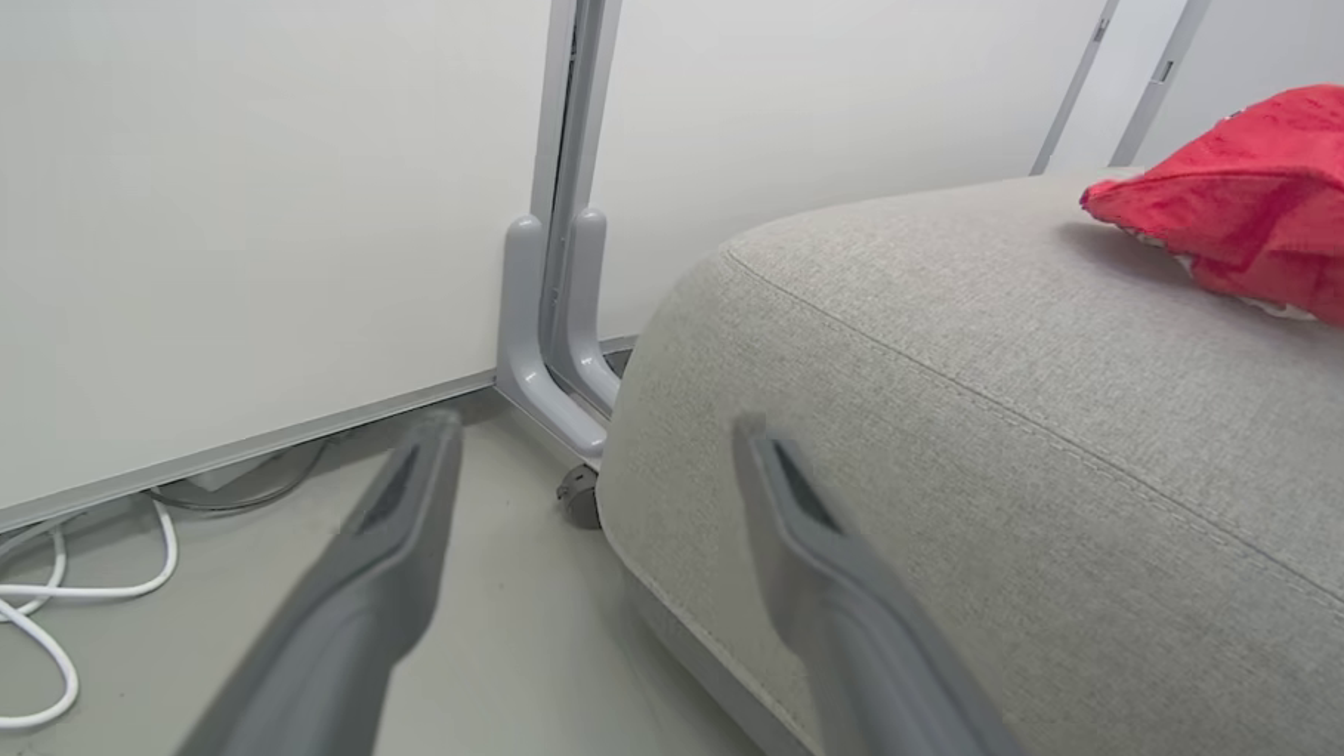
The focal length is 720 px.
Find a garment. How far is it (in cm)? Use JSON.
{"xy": [1304, 212], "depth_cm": 31.3}
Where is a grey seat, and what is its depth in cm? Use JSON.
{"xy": [1083, 493], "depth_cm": 27.7}
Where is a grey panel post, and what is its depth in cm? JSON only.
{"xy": [565, 243], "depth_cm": 72.1}
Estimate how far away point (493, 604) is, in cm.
59.5
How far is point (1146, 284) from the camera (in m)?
0.370
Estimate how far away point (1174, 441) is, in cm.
27.6
